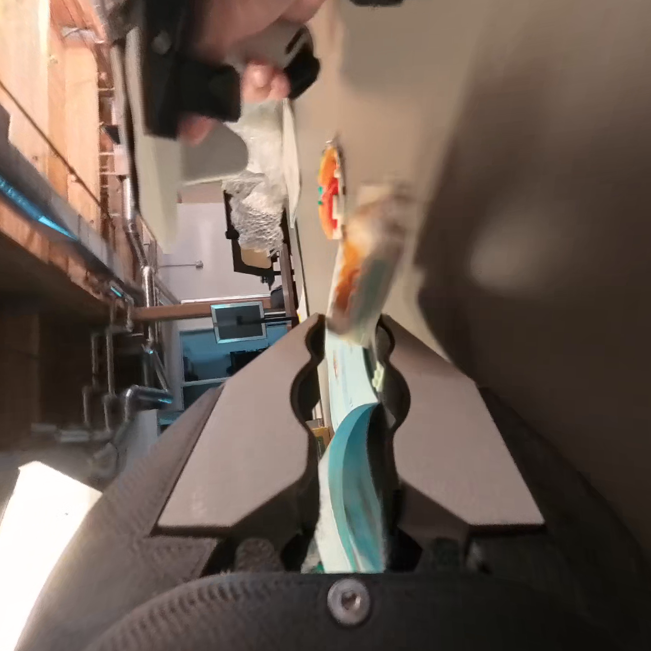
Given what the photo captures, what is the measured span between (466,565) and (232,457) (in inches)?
1.94

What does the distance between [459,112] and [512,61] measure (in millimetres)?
23

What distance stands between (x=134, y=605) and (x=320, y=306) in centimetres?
37.5

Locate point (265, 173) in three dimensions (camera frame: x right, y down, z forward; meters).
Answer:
(-0.095, -0.255, 0.650)

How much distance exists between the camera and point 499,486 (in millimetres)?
65

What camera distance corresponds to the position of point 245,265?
282.2cm

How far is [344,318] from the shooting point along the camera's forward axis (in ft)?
0.414

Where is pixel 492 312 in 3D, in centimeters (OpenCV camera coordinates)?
(4.5, -0.3, 9.4)

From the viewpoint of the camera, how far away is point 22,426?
3.511 m

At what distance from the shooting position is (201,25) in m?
0.188

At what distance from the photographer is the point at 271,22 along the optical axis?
20.8 cm

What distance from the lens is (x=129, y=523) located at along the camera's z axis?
0.064m

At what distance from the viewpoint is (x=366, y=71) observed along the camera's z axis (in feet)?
0.599

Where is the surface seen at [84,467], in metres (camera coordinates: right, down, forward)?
(-2.500, 1.513, 3.935)

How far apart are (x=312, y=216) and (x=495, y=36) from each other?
33.3cm

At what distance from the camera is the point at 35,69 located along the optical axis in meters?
4.719
